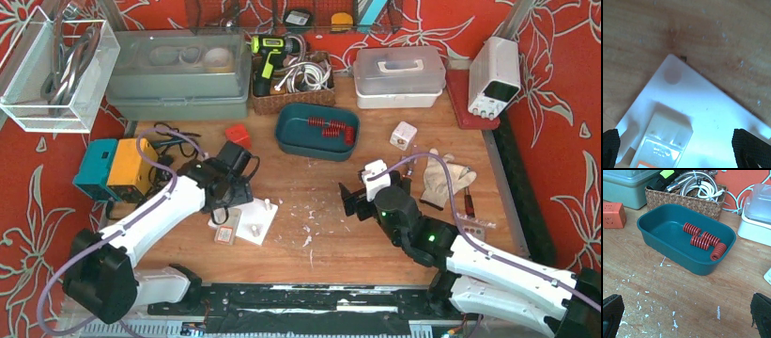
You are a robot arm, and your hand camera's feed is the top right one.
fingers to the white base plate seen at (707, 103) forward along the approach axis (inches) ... 2.7
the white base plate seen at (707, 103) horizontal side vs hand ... right
